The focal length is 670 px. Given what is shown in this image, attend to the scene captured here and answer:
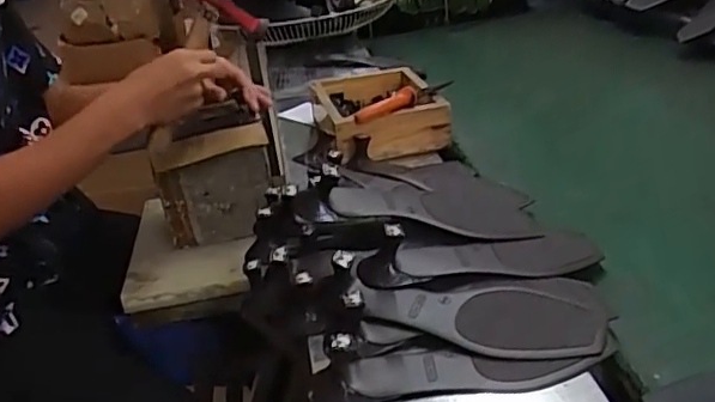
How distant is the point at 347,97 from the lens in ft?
3.282

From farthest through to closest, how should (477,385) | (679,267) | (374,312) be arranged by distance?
1. (679,267)
2. (374,312)
3. (477,385)

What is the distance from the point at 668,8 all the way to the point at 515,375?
1.161 m

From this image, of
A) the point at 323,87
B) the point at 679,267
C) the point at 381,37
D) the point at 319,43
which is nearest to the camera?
the point at 679,267

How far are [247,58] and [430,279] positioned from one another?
95.3cm

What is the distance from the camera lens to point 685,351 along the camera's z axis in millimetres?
512

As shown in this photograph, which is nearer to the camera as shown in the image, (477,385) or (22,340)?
(477,385)

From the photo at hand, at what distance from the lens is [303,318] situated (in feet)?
1.825

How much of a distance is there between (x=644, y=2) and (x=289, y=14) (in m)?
0.761

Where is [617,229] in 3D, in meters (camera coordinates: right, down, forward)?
(0.268, 0.029, 0.686)

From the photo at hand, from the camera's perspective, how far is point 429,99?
862mm

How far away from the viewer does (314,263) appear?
1.970 ft

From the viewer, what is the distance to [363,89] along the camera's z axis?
1012mm

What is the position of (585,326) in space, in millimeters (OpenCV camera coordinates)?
(176, 97, 515)

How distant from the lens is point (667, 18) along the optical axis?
1352mm

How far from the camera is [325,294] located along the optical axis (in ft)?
1.833

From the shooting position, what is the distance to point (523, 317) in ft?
1.715

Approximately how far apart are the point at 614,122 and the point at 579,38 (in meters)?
0.575

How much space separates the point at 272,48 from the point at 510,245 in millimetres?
954

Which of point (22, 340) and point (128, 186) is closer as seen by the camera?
point (22, 340)

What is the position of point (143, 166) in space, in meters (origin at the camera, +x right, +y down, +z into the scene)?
(-0.495, -0.079, 1.539)

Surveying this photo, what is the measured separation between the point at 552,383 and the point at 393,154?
43.8 cm

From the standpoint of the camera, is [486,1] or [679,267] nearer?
[679,267]
